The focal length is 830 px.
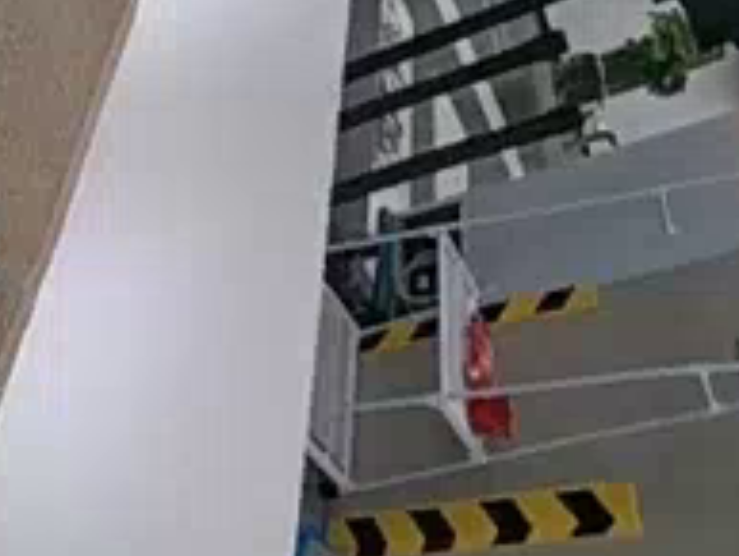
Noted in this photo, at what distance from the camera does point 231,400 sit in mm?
423

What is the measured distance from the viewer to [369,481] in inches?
90.07

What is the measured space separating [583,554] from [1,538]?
2.088 m

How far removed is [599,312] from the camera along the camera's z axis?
238.2 cm

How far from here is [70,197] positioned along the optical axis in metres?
0.338

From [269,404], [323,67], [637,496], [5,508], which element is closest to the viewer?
[5,508]

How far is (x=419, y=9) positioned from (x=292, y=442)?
16.178 ft

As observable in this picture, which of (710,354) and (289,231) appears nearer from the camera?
(289,231)

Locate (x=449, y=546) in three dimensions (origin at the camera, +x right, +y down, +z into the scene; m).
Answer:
(0.197, 0.685, 2.147)

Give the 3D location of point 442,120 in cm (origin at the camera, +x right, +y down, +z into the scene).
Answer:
(39.8, -90.5, 491.7)

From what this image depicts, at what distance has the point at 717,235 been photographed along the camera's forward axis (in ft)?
7.792

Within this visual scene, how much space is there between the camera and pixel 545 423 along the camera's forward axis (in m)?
2.215

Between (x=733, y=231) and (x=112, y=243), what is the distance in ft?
7.426

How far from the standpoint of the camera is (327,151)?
63.7cm

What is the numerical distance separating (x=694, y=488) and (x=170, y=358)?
72.08 inches

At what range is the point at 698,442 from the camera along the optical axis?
2.009 meters

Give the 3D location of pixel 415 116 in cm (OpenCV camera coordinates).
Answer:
(21.9, -83.3, 440.0)

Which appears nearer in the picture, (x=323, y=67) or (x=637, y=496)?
(x=323, y=67)

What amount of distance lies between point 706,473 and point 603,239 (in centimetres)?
79.0

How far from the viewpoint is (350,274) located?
2.835 metres

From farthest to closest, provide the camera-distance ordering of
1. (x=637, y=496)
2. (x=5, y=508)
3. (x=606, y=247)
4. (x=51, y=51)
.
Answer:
(x=606, y=247)
(x=637, y=496)
(x=51, y=51)
(x=5, y=508)

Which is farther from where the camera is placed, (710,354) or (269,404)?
(710,354)

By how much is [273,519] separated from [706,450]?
5.849 ft
